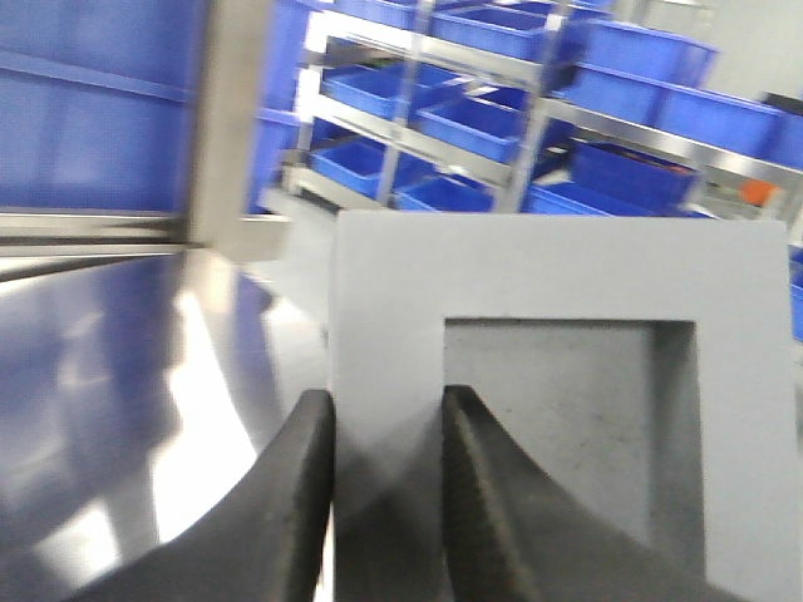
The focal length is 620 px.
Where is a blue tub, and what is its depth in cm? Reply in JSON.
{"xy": [629, 49], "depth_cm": 222.8}
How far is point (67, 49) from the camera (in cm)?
63.9
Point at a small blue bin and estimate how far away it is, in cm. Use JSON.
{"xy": [718, 119], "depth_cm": 205.1}
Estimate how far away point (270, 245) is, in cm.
90.7
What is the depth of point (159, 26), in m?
0.693
